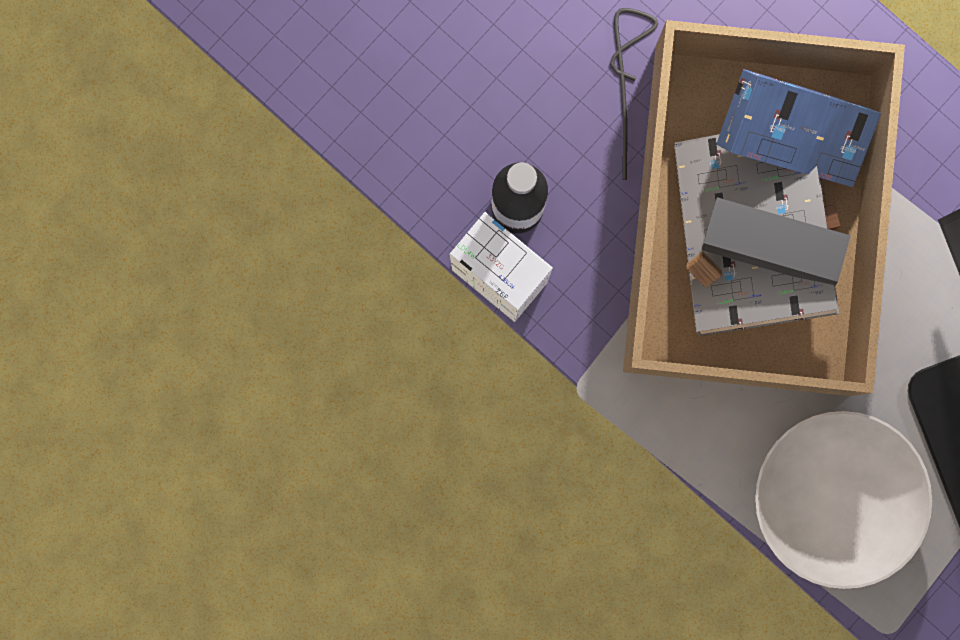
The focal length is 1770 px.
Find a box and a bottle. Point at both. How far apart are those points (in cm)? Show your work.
Box: at (797, 128), depth ≈ 193.3 cm
Bottle: at (519, 197), depth ≈ 184.2 cm
Difference in the image plane ≈ 31.6 cm
Depth difference = 193.3 − 184.2 = 9.1 cm
Distance = √(difference in the image plane² + depth difference²) = √(31.6² + 9.1²) = 32.9 cm
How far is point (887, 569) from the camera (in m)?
1.956
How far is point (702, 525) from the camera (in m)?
2.810
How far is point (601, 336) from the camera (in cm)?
202.3
